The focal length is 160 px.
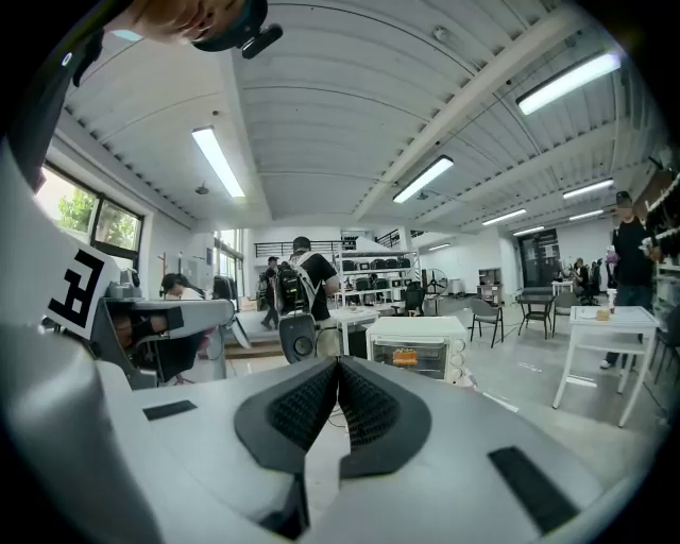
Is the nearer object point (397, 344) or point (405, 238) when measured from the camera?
point (397, 344)

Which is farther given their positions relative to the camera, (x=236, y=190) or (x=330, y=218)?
(x=330, y=218)

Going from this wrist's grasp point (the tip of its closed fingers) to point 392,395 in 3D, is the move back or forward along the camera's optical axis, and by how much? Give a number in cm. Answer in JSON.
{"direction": "back", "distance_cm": 4.6}

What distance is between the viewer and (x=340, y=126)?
1.362 meters

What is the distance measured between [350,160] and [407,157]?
30.49 inches

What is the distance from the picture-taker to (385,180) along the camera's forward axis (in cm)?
224.5

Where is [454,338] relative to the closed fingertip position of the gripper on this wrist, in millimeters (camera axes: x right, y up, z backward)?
(447, -189, -410)

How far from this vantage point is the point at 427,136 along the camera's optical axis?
4.322 ft

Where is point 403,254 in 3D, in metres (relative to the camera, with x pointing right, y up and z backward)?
(1.525, 0.516, -3.687)

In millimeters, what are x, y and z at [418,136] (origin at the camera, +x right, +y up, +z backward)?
(932, 1668, -1433)

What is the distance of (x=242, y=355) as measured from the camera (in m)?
2.465

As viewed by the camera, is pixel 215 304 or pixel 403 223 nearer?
pixel 215 304

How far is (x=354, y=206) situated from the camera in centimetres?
331.5

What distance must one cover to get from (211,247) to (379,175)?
14.118ft

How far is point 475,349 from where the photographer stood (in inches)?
78.19

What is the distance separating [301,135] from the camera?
1.422m

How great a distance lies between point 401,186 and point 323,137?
5.525 ft

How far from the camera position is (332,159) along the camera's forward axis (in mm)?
1886

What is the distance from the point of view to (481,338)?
2263 millimetres

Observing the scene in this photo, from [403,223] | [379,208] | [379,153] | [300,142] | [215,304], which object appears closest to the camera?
[215,304]

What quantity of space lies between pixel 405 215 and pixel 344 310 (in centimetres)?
301.9

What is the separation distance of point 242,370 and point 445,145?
14.167ft

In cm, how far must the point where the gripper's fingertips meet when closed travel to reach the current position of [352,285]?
336.2

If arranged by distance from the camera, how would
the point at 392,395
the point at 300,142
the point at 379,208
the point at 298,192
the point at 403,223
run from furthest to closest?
the point at 403,223
the point at 379,208
the point at 298,192
the point at 300,142
the point at 392,395

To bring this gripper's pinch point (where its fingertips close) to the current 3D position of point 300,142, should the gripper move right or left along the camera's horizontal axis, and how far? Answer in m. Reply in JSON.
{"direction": "left", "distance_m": 0.463}

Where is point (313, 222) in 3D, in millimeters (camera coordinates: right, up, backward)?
(-581, 1186, -3426)

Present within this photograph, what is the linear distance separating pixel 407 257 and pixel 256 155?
3.560 m
